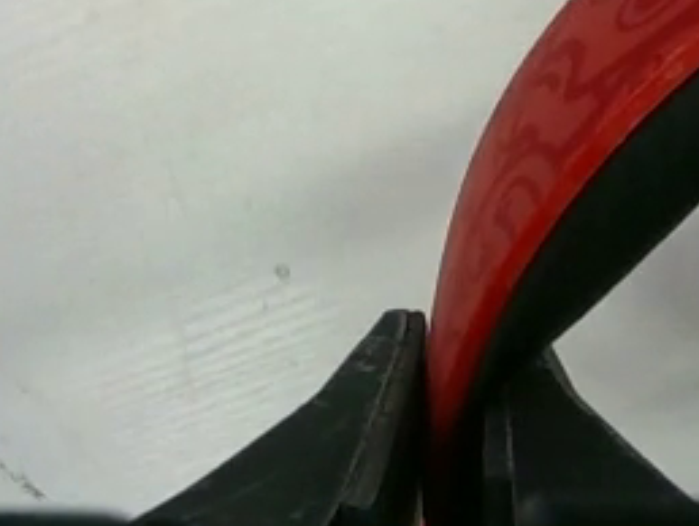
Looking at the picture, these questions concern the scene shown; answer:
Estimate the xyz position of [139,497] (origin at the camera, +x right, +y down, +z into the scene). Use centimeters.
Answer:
(-6.0, 6.8, 32.1)

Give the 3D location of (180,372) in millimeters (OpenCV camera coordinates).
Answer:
(-47, 31, 312)

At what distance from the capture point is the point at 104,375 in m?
0.313

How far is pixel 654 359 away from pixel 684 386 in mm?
13

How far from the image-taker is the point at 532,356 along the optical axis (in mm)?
110

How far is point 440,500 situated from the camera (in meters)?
0.117

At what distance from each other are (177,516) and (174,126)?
0.223m

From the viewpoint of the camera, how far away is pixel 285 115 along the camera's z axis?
29.3 cm

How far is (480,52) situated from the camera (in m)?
0.286

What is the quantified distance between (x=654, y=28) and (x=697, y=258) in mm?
215

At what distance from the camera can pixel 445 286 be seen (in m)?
0.118

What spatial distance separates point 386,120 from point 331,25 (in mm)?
29

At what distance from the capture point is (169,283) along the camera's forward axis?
0.306 metres

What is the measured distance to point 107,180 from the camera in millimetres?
300

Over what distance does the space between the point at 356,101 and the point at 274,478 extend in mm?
212

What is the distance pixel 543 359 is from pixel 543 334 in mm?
10

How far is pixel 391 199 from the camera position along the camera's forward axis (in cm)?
29.7

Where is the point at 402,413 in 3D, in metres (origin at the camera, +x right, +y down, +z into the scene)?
(0.006, 0.015, 0.109)
